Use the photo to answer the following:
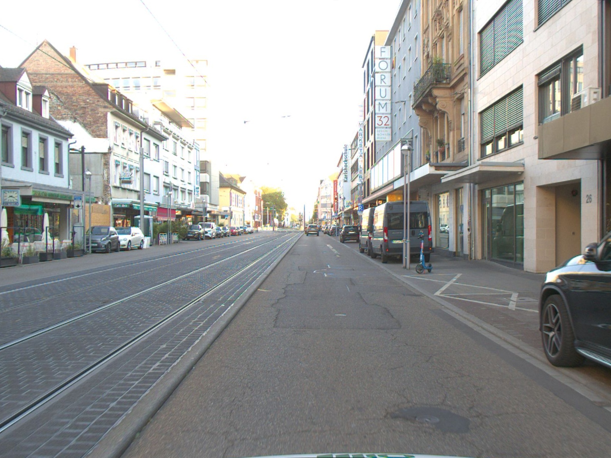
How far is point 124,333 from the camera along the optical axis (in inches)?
331

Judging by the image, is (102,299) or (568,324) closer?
(568,324)

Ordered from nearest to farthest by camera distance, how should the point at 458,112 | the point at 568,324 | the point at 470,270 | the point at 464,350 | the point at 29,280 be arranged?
1. the point at 568,324
2. the point at 464,350
3. the point at 29,280
4. the point at 470,270
5. the point at 458,112

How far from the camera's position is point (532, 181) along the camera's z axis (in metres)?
19.2

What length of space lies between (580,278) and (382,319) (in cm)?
442

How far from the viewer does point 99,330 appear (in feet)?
28.4

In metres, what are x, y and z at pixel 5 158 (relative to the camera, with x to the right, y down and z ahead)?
(-16.32, -3.65, 34.37)

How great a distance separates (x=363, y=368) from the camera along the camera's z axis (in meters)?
6.79

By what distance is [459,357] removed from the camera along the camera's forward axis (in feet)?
24.0

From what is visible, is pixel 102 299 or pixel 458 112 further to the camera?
pixel 458 112

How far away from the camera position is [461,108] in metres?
29.1

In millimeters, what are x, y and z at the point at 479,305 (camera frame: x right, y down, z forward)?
(3401, 1429, 11893)

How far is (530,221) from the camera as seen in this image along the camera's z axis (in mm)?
19506

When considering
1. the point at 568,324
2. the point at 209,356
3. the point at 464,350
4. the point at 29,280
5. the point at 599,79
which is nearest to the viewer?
the point at 568,324

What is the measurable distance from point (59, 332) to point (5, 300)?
4.47m

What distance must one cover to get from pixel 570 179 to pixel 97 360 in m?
14.2

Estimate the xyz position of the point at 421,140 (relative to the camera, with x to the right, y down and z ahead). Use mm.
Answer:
(7199, -5272, 38036)

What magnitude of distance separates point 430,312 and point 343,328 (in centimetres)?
274

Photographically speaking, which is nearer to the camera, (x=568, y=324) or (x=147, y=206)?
(x=568, y=324)

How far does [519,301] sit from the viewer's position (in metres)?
12.4

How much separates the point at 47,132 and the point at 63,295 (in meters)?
28.2

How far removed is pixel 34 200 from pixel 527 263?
83.1ft

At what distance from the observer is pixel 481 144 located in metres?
25.3
